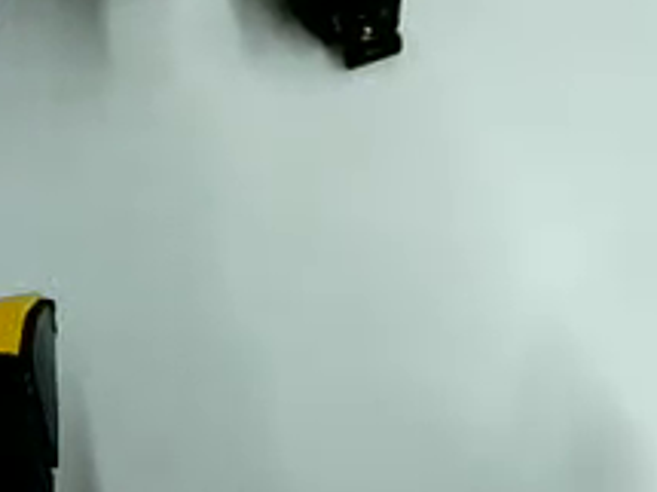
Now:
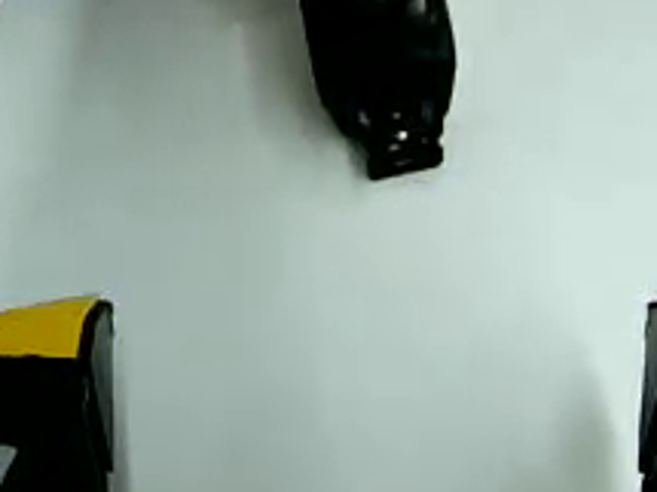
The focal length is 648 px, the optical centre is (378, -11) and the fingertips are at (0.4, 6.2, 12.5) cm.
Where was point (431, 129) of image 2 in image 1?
[390, 24]
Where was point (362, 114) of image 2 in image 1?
[334, 19]
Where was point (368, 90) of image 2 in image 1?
[337, 1]
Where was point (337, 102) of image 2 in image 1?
[313, 16]
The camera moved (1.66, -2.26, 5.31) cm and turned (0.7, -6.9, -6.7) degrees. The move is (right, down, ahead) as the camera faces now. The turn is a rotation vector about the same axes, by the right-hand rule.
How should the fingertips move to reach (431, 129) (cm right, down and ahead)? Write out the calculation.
Match in image 1: (390, 24)
Lens distortion: small
With the camera's turn undone = (390, 24) rotated by (-0.7, 6.9, 6.7) degrees = (464, 38)
Shift in y = 38 − 129 = -91 px
Pixels from centre = 38 − (-11) = 49 px
Depth = (focal length × move down − pixels from centre × move ahead) / shift = (648 × (-2.26) − 49 × 5.31) / (-91) = (-1464.48 − 260.19) / (-91) = -1724.67 / (-91) = 19.0 cm
Right of the camera = (x − centre x) × depth / focal length = (431 − 378) × 19.0 / 648 = 1.6 cm
Down from the camera = (y − centre y) × depth / focal length = (129 − (-11)) × 19.0 / 648 = 4.1 cm
From the fingertips = (right, down, depth) − fingertips = (1.6, 4.1, 19.0) − (0.4, 6.2, 12.5) = (1.2, -2.1, 6.5) cm
Between the fingers? no
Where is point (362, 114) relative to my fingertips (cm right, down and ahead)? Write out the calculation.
Match in image 1: (334, 19)
Lens distortion: small
With the camera's turn undone = (334, 19) rotated by (-0.7, 6.9, 6.7) degrees = (408, 26)
Shift in y = 26 − 114 = -88 px
Pixels from centre = 26 − (-11) = 37 px
Depth = (focal length × move down − pixels from centre × move ahead) / shift = (648 × (-2.26) − 37 × 5.31) / (-88) = (-1464.48 − 196.47) / (-88) = -1660.95 / (-88) = 18.9 cm
Right of the camera = (x − centre x) × depth / focal length = (362 − 378) × 18.9 / 648 = -0.5 cm
Down from the camera = (y − centre y) × depth / focal length = (114 − (-11)) × 18.9 / 648 = 3.6 cm
From the fingertips = (right, down, depth) − fingertips = (-0.5, 3.6, 18.9) − (0.4, 6.2, 12.5) = (-0.9, -2.6, 6.4) cm
Between the fingers? no
